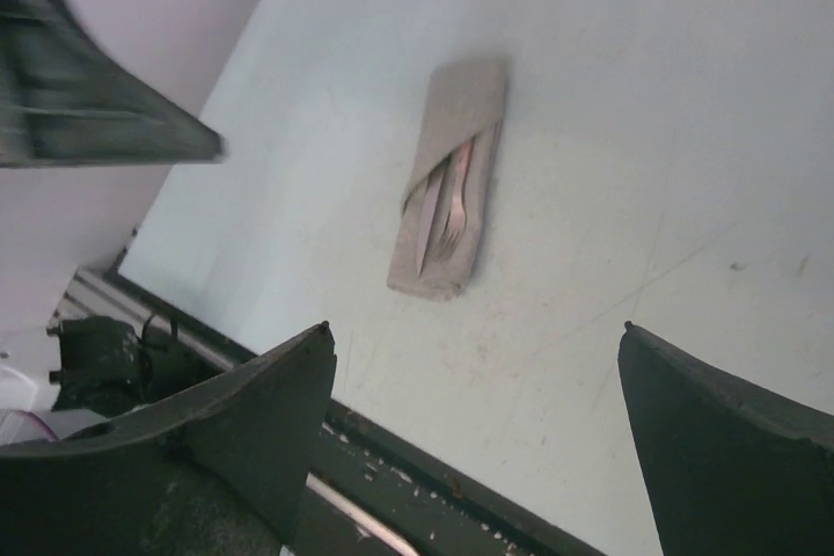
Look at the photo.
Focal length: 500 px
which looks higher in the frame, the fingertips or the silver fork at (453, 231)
the silver fork at (453, 231)
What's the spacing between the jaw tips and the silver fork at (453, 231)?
347 mm
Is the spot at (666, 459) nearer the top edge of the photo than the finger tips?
no
